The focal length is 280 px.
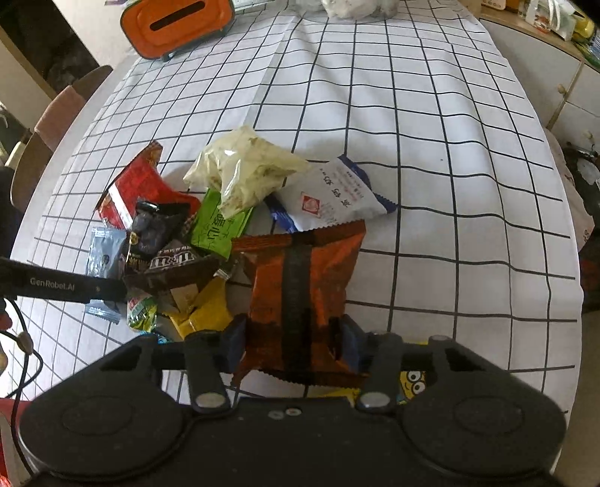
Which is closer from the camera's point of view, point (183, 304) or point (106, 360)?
point (106, 360)

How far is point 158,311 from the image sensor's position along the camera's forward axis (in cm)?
19.6

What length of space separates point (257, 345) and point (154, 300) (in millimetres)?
117

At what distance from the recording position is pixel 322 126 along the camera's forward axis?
0.24 m

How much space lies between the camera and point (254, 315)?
0.430 ft

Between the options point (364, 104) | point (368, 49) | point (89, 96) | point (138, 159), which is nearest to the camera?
point (138, 159)

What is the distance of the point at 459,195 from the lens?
0.20 metres

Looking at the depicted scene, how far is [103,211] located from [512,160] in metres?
0.40

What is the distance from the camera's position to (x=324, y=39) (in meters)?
0.31

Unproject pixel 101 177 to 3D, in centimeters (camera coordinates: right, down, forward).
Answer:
(-25.8, -10.2, 29.8)

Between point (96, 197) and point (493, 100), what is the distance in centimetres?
49.7

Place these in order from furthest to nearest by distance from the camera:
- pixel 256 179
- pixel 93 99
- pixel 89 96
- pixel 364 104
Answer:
pixel 89 96 > pixel 93 99 > pixel 364 104 > pixel 256 179

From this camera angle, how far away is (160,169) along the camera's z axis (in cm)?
27.1

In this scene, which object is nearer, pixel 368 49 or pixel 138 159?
pixel 138 159

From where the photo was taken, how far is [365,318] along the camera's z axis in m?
0.18

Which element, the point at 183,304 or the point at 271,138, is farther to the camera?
the point at 271,138

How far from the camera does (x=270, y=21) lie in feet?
1.20

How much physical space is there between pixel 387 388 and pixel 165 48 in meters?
0.55

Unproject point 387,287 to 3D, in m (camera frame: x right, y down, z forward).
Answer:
(0.064, 0.024, 0.184)

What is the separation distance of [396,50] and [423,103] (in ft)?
0.40

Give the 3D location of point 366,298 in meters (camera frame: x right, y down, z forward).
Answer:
(0.049, 0.031, 0.184)

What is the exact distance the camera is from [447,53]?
0.865ft

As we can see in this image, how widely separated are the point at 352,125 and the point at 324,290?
0.18 metres
